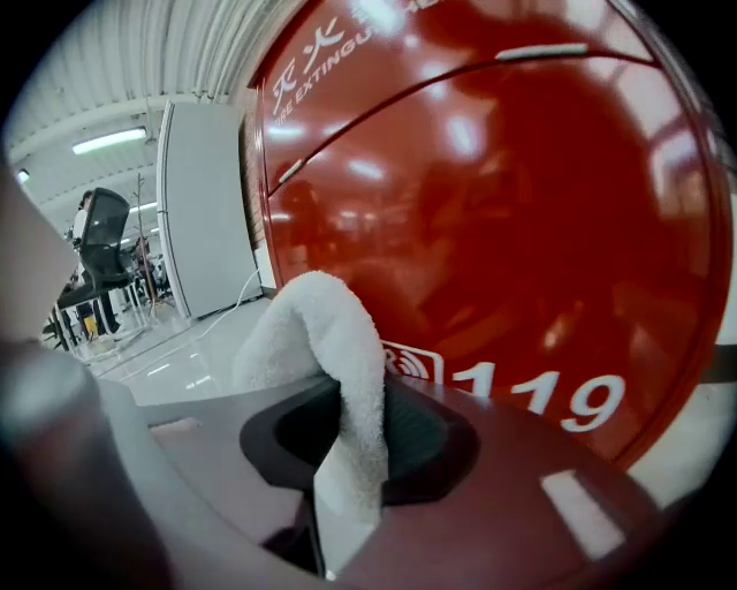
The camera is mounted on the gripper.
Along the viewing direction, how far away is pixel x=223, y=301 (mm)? 936
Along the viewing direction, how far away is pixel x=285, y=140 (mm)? 112
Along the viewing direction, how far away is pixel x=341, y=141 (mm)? 79
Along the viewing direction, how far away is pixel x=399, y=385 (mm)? 82
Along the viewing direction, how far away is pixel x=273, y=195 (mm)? 146
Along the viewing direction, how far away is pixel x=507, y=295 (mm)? 51
